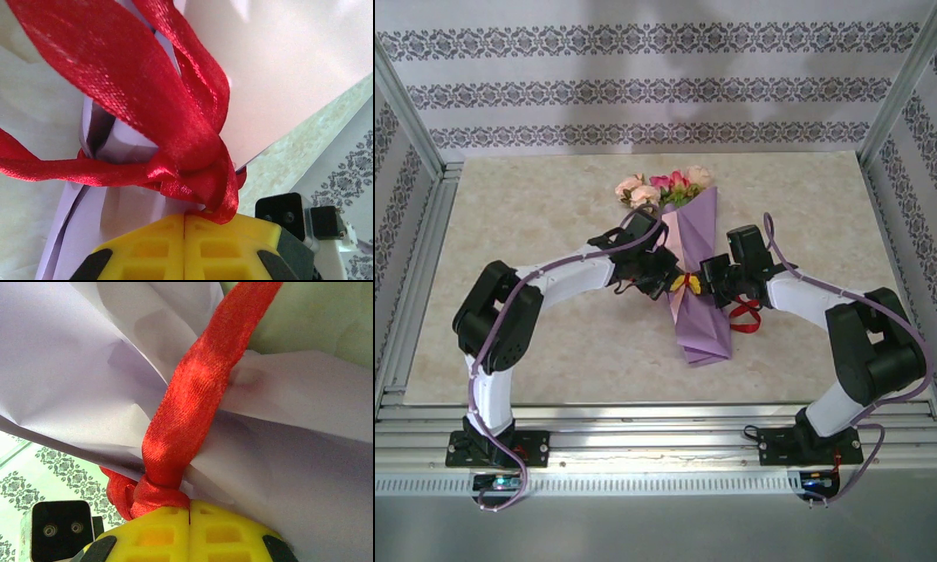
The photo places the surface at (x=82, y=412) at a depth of 0.099 meters.
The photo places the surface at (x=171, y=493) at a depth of 0.078 meters.
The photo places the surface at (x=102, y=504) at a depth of 0.730 meters.
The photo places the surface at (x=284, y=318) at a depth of 0.082 meters.
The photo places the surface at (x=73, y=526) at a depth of 0.169 meters.
